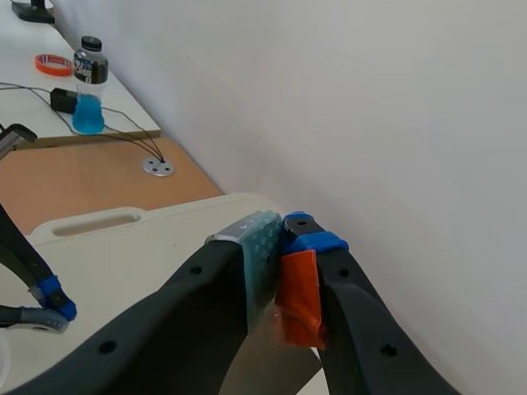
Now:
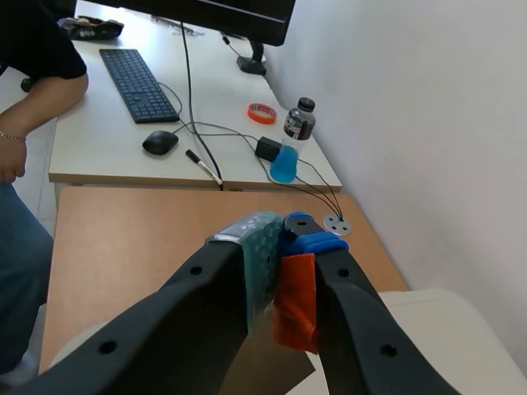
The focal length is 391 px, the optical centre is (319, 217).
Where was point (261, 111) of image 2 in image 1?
[53, 63]
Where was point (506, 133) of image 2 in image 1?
[282, 46]
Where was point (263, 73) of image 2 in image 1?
[51, 21]
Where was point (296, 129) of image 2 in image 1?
[87, 72]
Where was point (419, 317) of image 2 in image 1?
[218, 217]
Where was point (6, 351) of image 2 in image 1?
out of view
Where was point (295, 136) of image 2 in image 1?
[88, 80]
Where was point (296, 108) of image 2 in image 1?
[81, 49]
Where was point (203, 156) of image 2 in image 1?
out of view
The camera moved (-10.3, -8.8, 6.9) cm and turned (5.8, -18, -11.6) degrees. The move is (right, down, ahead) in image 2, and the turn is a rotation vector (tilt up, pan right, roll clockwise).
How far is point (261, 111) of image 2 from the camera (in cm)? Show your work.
Match in image 1: (53, 63)
Lens distortion: too large to triangulate
Depth by eye ≈ 120.7 cm
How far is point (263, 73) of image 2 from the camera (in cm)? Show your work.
Match in image 1: (51, 21)
Lens distortion: too large to triangulate
Depth by eye ≈ 146.2 cm
